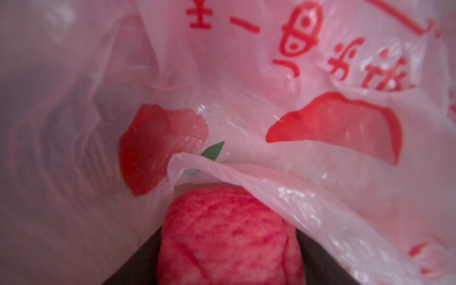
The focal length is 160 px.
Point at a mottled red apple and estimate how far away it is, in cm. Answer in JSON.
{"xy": [229, 236], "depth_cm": 6.4}
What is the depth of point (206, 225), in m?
0.07
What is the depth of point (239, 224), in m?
0.07
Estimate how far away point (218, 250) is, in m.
0.06
